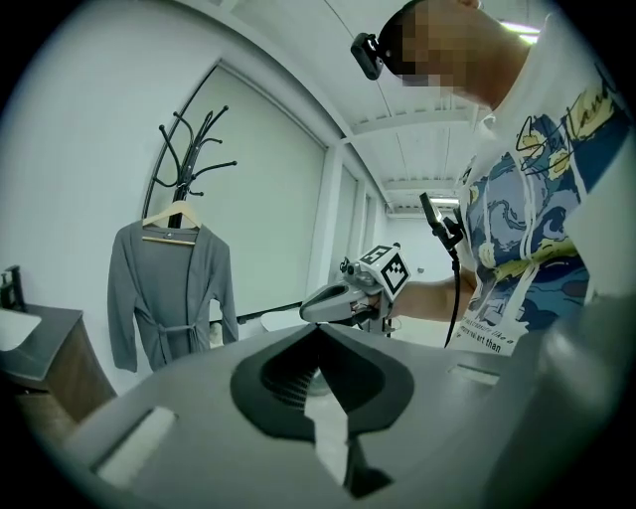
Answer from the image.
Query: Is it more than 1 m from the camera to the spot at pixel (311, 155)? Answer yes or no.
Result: yes
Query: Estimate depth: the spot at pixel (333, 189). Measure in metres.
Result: 1.65 m
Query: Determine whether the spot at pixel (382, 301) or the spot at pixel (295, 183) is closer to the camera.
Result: the spot at pixel (382, 301)
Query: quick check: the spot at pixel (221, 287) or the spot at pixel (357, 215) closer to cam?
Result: the spot at pixel (221, 287)
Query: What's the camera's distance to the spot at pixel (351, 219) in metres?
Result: 2.36 m
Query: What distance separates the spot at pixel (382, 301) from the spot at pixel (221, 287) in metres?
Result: 0.59 m
